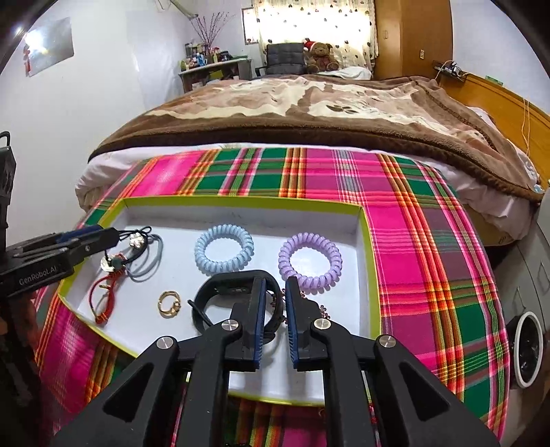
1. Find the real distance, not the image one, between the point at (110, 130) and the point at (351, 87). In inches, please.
69.7 in
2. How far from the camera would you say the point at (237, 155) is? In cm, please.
31.7 cm
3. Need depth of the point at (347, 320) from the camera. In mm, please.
138 mm
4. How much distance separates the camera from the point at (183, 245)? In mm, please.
197 mm
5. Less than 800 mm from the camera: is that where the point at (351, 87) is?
Nope
